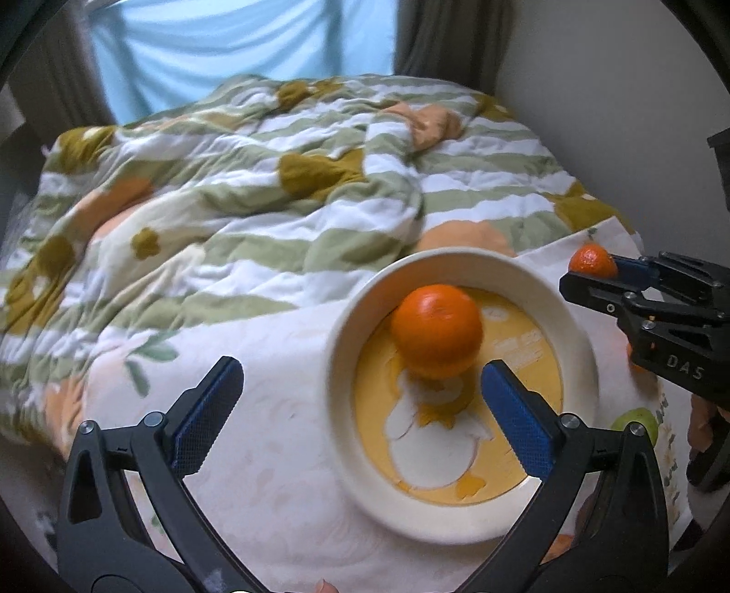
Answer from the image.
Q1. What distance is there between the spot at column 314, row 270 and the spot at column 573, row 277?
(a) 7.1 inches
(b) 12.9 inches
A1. b

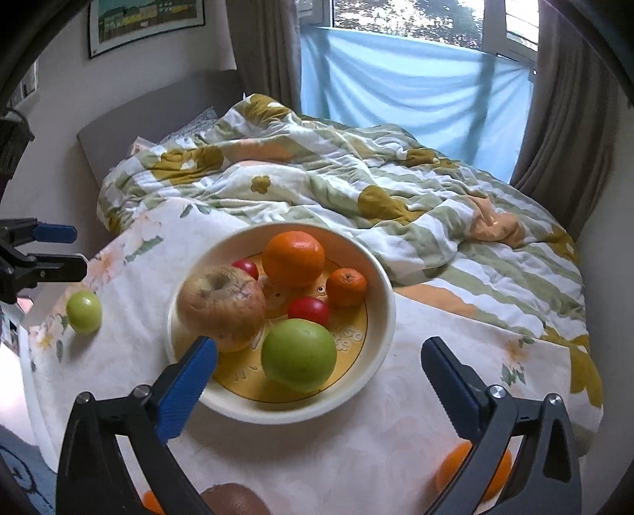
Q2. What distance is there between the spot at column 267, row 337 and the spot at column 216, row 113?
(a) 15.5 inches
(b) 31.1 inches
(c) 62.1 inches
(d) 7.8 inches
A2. c

